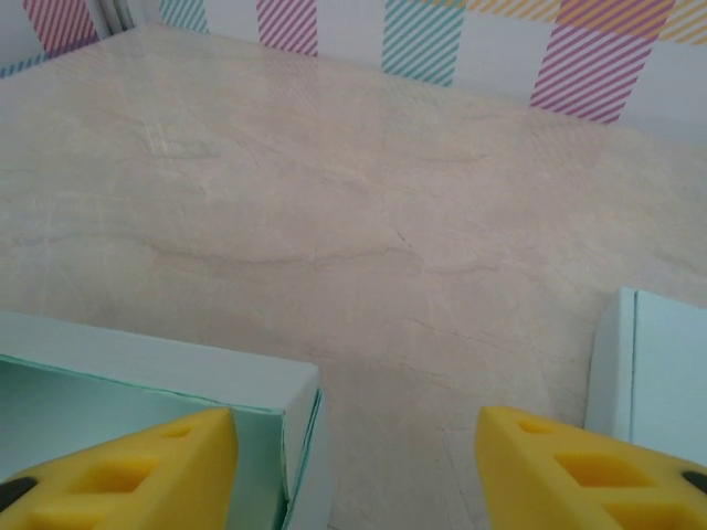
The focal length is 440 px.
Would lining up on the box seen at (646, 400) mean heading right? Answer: Yes
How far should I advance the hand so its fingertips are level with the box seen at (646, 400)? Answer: 7.4 centimetres
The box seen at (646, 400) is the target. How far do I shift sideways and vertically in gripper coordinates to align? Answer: Right: 12.7 centimetres and down: 6.1 centimetres
